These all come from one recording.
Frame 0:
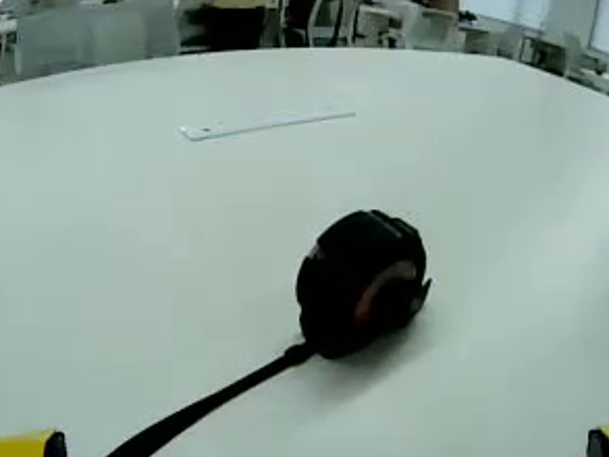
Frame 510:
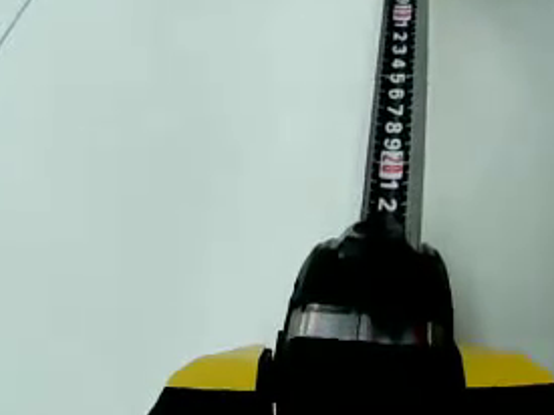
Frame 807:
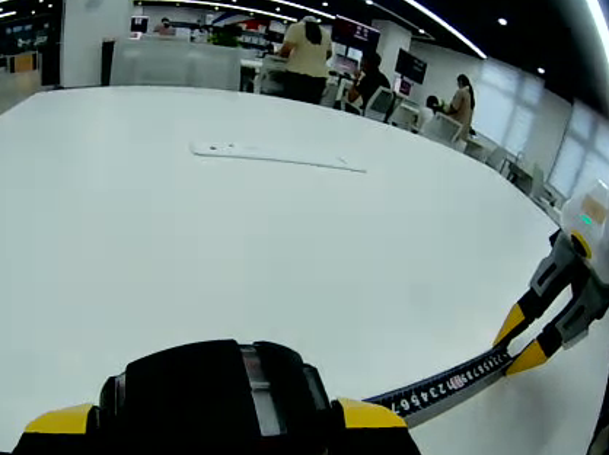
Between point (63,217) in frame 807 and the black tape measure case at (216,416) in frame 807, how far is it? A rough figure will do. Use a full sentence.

The distance separating the black tape measure case at (216,416) in frame 807 and point (63,217) in frame 807 is roughly 259 mm.

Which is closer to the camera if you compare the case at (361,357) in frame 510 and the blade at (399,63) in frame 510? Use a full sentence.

Between the blade at (399,63) in frame 510 and the case at (361,357) in frame 510, the nearer to the camera turns out to be the case.

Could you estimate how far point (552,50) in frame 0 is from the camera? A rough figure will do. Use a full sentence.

The z-distance from the camera to point (552,50) in frame 0 is 3691 mm.

